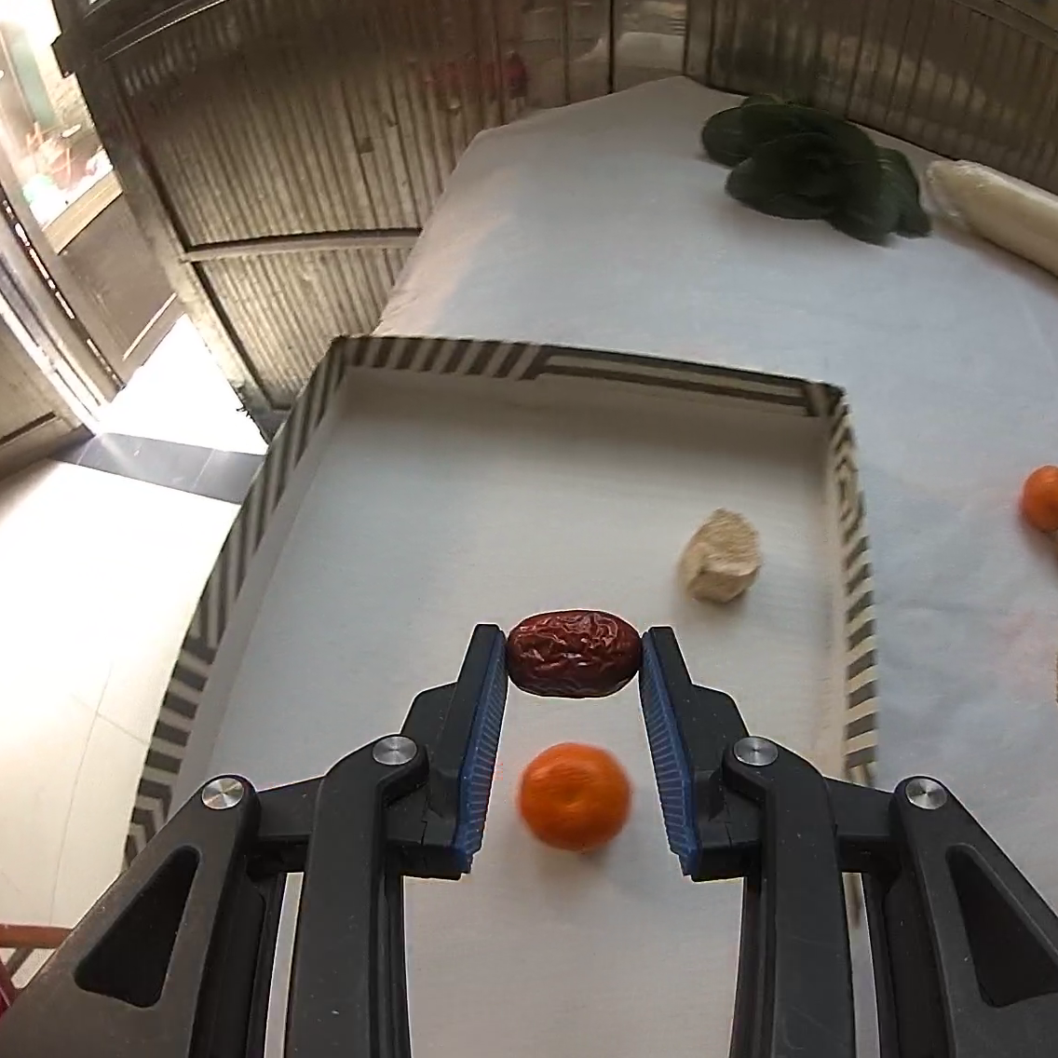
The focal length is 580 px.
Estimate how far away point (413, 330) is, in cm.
30.0
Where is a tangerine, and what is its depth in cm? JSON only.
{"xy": [575, 795], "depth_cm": 14.7}
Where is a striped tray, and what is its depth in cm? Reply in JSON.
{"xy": [854, 553], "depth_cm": 18.4}
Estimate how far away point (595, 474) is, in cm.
23.5
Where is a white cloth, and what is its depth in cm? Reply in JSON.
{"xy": [625, 217], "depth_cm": 34.4}
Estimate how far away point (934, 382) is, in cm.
26.5
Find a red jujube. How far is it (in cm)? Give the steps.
Location: (572, 654)
Edges: (574, 609), (574, 698)
Size in pixels = 698 − 609 = 89 px
Physical size ≈ 1.9 cm
Distance = focal length × physical size ÷ size in pixels = 580 × 1.9 ÷ 89 = 12.4 cm
